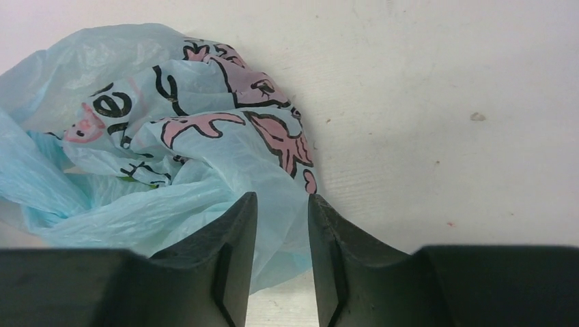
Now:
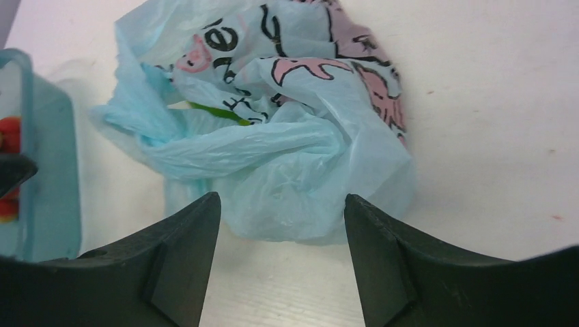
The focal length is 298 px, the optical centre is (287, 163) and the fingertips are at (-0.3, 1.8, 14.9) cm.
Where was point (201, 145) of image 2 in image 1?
[99, 219]
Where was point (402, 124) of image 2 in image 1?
[308, 159]
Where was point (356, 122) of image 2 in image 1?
[242, 181]
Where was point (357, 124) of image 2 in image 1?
[243, 182]
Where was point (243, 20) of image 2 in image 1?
[135, 84]
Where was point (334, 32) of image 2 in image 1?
[231, 83]
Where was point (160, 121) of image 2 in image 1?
[58, 192]
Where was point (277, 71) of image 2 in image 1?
[166, 136]
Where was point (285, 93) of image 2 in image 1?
[181, 154]
